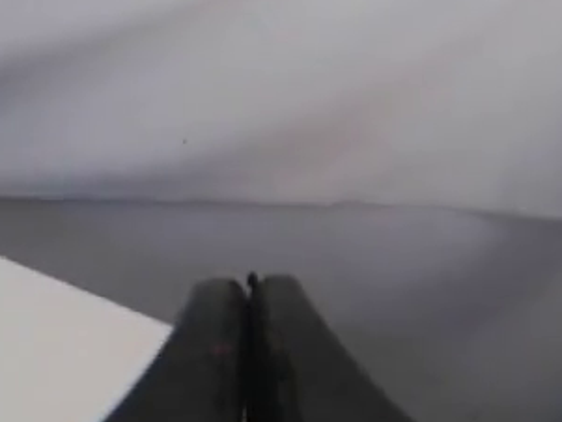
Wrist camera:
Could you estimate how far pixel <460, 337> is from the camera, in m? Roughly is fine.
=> approximately 1.16 meters
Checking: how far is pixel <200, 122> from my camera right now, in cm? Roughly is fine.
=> approximately 95 centimeters
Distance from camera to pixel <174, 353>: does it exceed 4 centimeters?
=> yes
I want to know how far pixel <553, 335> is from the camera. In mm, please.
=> approximately 1169 millimeters
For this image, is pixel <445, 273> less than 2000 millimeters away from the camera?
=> yes
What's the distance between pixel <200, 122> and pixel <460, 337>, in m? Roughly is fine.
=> approximately 0.44 meters
